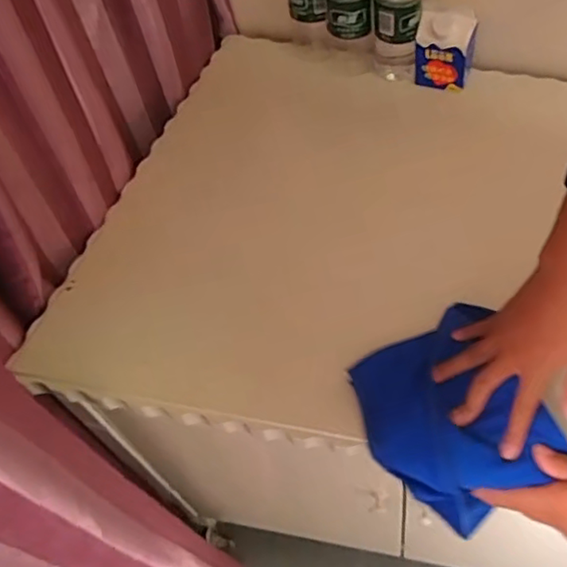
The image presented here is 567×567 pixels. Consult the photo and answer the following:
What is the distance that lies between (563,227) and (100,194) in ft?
1.726

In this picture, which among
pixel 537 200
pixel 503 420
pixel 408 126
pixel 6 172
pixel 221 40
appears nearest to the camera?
pixel 503 420

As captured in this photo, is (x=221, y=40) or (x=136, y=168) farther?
(x=221, y=40)

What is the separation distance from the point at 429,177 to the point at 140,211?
371 mm

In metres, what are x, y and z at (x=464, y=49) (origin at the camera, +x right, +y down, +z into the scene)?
(0.243, -0.315, 0.756)

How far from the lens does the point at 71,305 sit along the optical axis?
0.694 metres

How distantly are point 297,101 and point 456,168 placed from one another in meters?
0.245

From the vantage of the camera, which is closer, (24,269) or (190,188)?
(24,269)

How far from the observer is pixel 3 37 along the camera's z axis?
0.581 meters

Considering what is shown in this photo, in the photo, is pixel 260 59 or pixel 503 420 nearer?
pixel 503 420

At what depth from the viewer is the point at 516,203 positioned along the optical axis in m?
0.752

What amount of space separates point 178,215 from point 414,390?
15.01 inches

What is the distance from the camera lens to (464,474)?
1.703ft

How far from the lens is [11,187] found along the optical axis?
65.5cm

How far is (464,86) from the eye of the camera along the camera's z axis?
803 mm

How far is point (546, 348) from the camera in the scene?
1.582 feet

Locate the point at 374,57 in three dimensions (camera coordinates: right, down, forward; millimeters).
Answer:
(138, -334, 859)

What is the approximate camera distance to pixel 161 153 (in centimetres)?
80.4

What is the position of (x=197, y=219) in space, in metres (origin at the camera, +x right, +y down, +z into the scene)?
(-0.098, -0.082, 0.786)

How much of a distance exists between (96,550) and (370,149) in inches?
21.91

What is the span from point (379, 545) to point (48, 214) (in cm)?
68.6

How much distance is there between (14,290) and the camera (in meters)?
0.646

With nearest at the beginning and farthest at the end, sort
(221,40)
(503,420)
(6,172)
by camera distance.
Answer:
(503,420), (6,172), (221,40)
